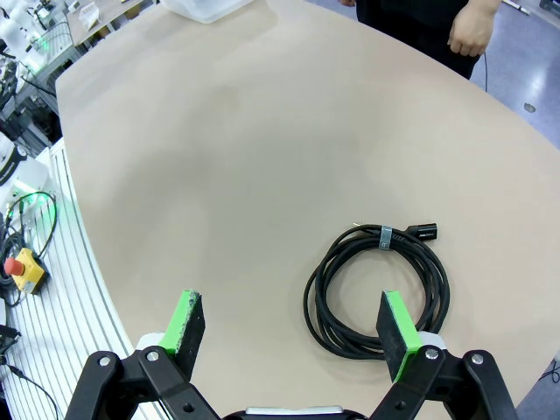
Compute the depth of the point at (508, 303) in camera coordinates. [mm]
=> 263 millimetres
What's the range from the camera to the point at (332, 292), in mm?
=> 312 millimetres
Need depth of the point at (423, 271) from the camera. [mm]
=> 294 millimetres
quick check: the point at (444, 320) or the point at (384, 86) closer to cam?
=> the point at (444, 320)
The point at (458, 368): less than 45 millimetres from camera? Yes or no?
=> no
Depth of the point at (129, 246) from the viewer, in mm?
=> 391 millimetres
